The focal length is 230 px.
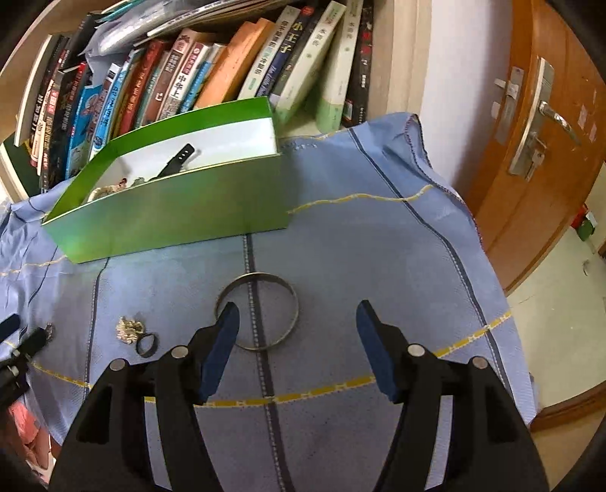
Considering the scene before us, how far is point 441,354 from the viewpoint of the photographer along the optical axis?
125mm

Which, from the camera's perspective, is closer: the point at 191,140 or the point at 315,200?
the point at 315,200

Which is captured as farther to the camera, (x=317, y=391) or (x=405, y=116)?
(x=405, y=116)

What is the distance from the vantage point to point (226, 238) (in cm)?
20.6

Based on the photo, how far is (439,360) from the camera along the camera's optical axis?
6.9 centimetres

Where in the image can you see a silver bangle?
[257, 312]

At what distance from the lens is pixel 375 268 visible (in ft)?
0.577

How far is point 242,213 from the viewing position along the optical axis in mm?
187

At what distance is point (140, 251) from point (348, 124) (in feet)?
1.166

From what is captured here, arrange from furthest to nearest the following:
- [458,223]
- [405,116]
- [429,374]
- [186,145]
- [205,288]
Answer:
[186,145]
[405,116]
[458,223]
[205,288]
[429,374]

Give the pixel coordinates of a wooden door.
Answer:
(541, 132)

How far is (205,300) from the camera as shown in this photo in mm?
167

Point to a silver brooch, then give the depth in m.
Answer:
(128, 327), 0.139 m

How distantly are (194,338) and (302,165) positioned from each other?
0.802 feet

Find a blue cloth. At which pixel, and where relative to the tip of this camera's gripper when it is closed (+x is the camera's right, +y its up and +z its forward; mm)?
[378, 246], offset (66, 37, 60)

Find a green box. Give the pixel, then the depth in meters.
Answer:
(170, 212), 0.170 meters

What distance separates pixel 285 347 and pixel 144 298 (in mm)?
129

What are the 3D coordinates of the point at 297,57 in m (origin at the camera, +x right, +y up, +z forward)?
(-0.003, 0.260, 0.243)

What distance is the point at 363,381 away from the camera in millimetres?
121

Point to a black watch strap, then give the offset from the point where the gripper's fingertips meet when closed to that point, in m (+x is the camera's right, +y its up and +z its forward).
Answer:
[178,161], offset (-0.175, 0.160, 0.157)

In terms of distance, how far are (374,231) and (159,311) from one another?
0.197 metres

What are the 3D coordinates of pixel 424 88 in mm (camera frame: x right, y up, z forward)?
(153, 196, 207)

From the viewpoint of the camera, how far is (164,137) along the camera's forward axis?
0.959 feet
